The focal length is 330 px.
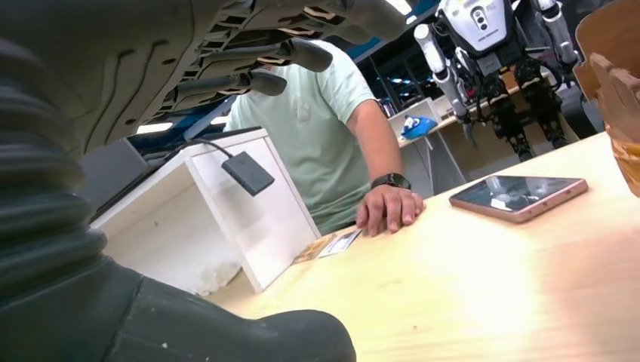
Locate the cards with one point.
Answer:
(334,243)

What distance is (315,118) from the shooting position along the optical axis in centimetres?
87.6
